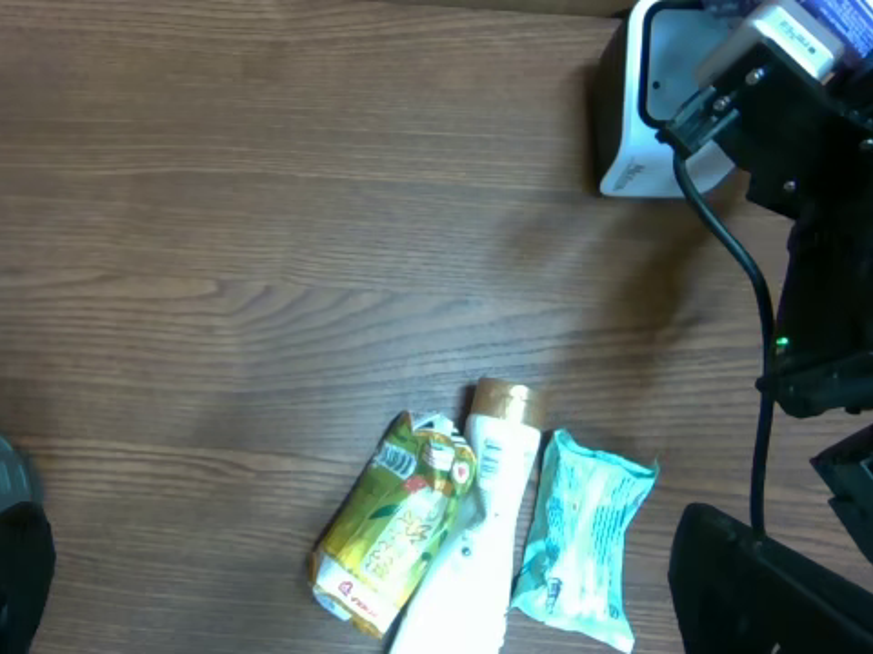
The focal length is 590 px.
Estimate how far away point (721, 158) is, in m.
0.408
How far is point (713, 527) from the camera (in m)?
0.081
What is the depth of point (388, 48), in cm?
48.6
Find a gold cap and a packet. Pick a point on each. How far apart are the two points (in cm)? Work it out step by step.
Gold cap: at (508, 400), depth ≈ 37.5 cm
Packet: at (388, 533), depth ≈ 36.2 cm
Difference across the image ≈ 11.1 cm
Depth difference = 37.5 - 36.2 = 1.3 cm
Straight-line distance = √(difference across the image² + depth difference²) = √(11.1² + 1.3²) = 11.2 cm
